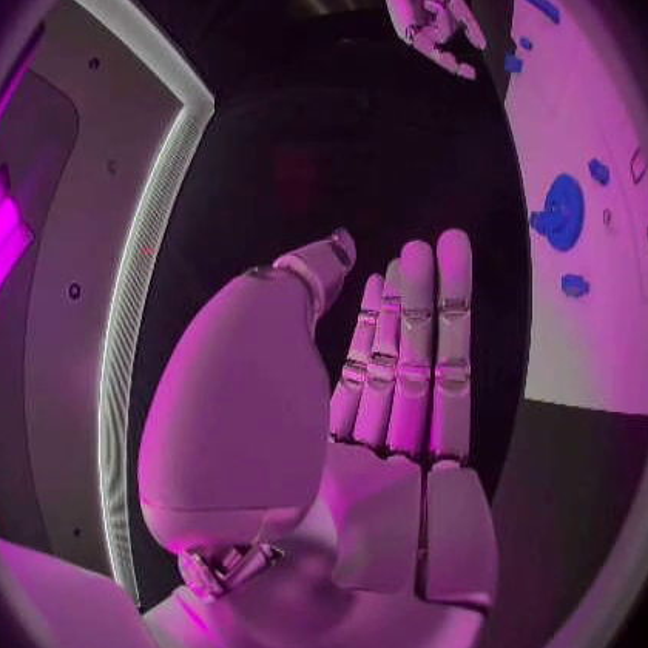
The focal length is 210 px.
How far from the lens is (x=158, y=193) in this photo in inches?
34.64

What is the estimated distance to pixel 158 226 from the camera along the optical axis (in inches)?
35.33

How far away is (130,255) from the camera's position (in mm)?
786

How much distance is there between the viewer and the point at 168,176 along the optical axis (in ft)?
3.02
